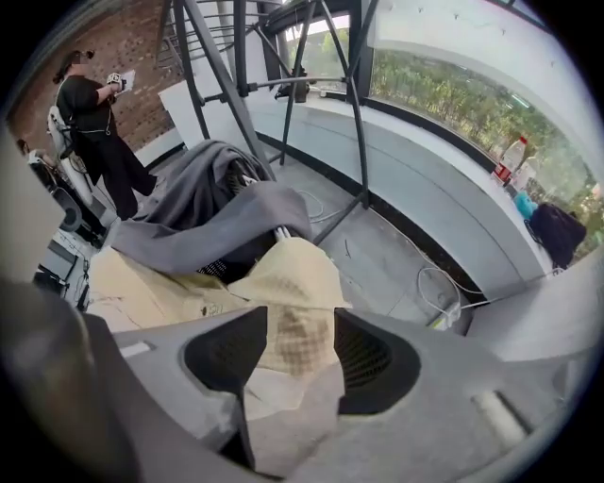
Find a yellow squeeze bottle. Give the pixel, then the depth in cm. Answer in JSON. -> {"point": null, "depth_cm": null}
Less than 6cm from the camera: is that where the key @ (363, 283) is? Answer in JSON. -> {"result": null}
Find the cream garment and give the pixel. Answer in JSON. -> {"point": [293, 269]}
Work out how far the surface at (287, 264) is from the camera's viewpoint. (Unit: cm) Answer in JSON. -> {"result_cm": 13.1}
